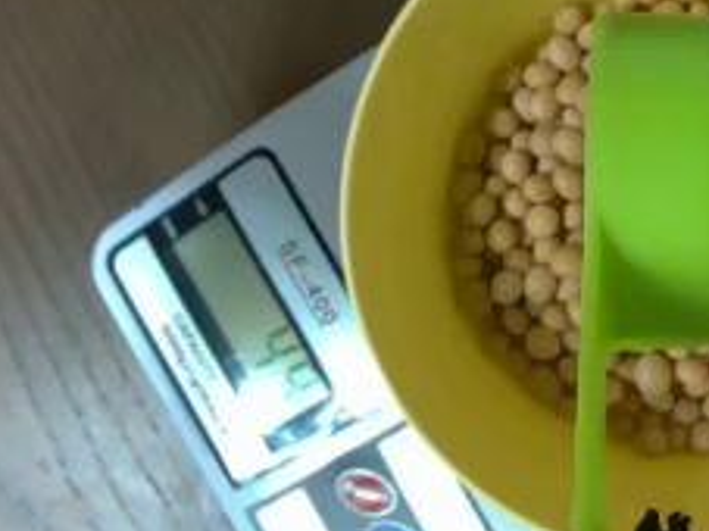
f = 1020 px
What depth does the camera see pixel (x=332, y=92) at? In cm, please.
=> ~24.1 centimeters
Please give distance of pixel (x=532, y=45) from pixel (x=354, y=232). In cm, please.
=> ~5.6 centimeters
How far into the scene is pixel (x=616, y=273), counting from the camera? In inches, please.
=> ~4.4 inches
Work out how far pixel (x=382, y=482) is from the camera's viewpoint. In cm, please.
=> ~24.6 centimeters
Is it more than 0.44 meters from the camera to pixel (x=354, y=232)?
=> No
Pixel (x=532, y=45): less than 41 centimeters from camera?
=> Yes
